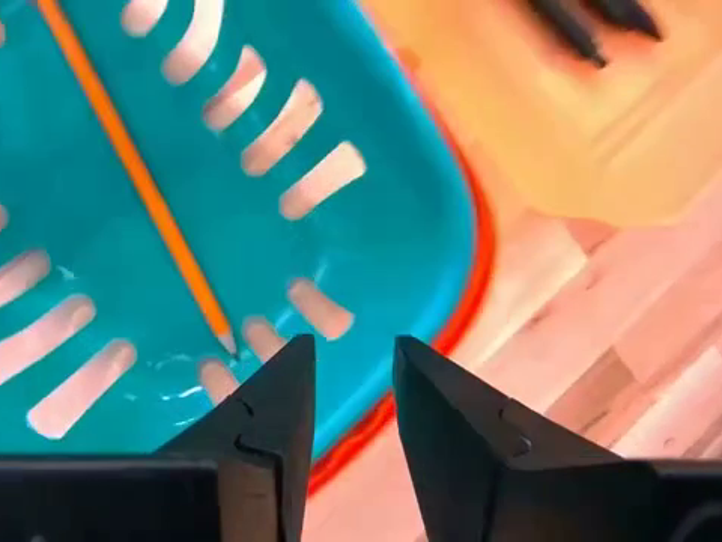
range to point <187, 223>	21 centimetres
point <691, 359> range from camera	29 centimetres
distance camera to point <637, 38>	28 centimetres
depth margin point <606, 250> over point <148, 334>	6 centimetres
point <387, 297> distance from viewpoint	17 centimetres
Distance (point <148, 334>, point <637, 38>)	30 centimetres
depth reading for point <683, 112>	29 centimetres
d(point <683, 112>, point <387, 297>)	23 centimetres
